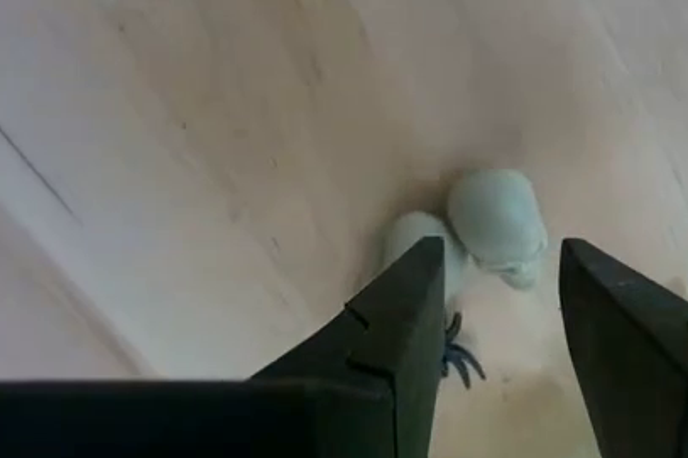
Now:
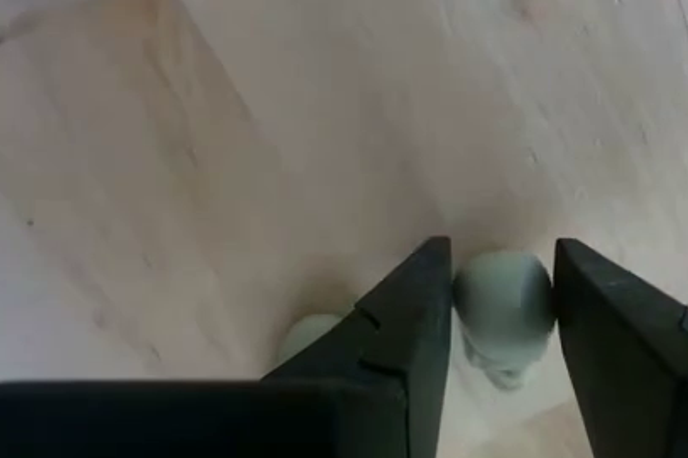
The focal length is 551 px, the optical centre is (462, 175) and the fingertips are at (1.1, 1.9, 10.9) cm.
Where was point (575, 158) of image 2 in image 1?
[640, 82]
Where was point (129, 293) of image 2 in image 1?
[258, 191]
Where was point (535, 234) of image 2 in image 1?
[602, 149]
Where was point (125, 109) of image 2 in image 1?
[265, 29]
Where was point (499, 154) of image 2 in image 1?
[575, 76]
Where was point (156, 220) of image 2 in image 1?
[284, 126]
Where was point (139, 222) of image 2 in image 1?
[270, 128]
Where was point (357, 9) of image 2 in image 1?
out of view
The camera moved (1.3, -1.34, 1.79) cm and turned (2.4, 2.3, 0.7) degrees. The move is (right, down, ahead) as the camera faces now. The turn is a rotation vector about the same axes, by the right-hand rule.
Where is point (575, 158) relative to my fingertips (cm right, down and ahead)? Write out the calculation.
Same point in image 1: (640, 82)
Lens distortion: small
With the camera's turn undone = (640, 82) rotated by (-2.4, -2.3, -0.7) degrees = (614, 105)
Parallax in y = 105 − 158 = -53 px
Pixels from centre = 105 − 175 = -70 px
Depth = (focal length × move down − pixels from centre × move ahead) ÷ parallax = (551 × (-1.34) − (-70) × 1.79) ÷ (-53) = (-738.34 − (-125.3)) ÷ (-53) = -613.04 ÷ (-53) = 11.6 cm
Right of the camera = (x − centre x) × depth ÷ focal length = (575 − 462) × 11.6 ÷ 551 = 2.4 cm
Down from the camera = (y − centre y) × depth ÷ focal length = (158 − 175) × 11.6 ÷ 551 = -0.4 cm
Offset = (right, down, depth) − fingertips = (2.4, -0.4, 11.6) − (1.1, 1.9, 10.9) = (1.3, -2.3, 0.7) cm
Would closing now pinch that exact spot? no
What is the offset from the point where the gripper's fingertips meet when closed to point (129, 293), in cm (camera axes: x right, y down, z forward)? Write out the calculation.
Same point in image 1: (258, 191)
Lens distortion: small
With the camera's turn undone = (258, 191) rotated by (-2.4, -2.3, -0.7) degrees = (232, 217)
Parallax in x = 232 − 129 = 103 px
Pixels from centre = 232 − 462 = -230 px
Depth = (focal length × move right − pixels from centre × move ahead) ÷ parallax = (551 × 1.3 − (-230) × 1.79) ÷ 103 = (716.3 − (-411.7)) ÷ 103 = 1128 ÷ 103 = 11.0 cm
Right of the camera = (x − centre x) × depth ÷ focal length = (129 − 462) × 11.0 ÷ 551 = -6.6 cm
Down from the camera = (y − centre y) × depth ÷ focal length = (293 − 175) × 11.0 ÷ 551 = 2.4 cm
Offset = (right, down, depth) − fingertips = (-6.6, 2.4, 11.0) − (1.1, 1.9, 10.9) = (-7.7, 0.5, 0.1) cm
Would closing now pinch that exact spot? no
